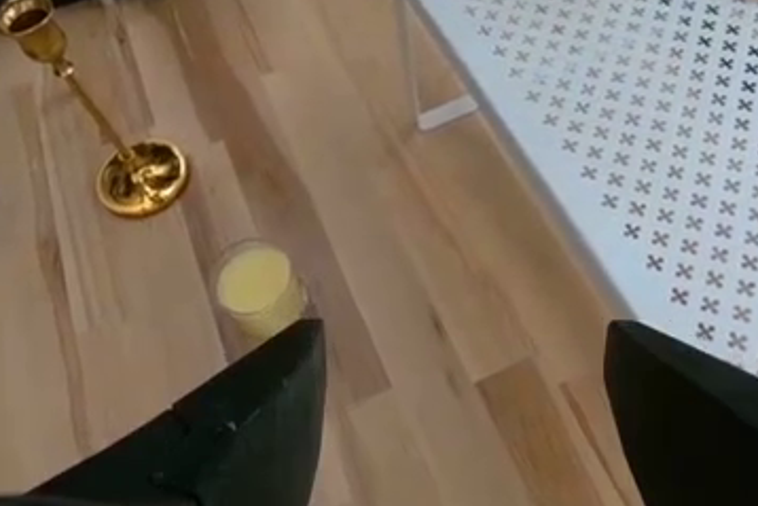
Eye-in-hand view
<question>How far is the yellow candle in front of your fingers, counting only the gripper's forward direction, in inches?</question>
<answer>10.6 inches</answer>
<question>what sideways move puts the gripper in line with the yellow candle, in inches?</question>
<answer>3.9 inches left</answer>
